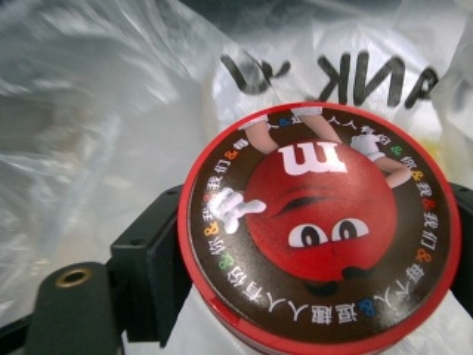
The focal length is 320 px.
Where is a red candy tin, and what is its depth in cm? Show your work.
Pixel: (318, 222)
Opposite edges: (179, 227), (458, 227)
Size in pixels = 458 - 179 = 279 px
Actual size ≈ 5.5 cm
Distance from the camera = focal length × actual size / size in pixels = 320 × 5.5 / 279 = 6.3 cm
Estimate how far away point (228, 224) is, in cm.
6.2
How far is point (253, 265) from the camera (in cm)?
5.8
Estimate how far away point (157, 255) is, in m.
0.062
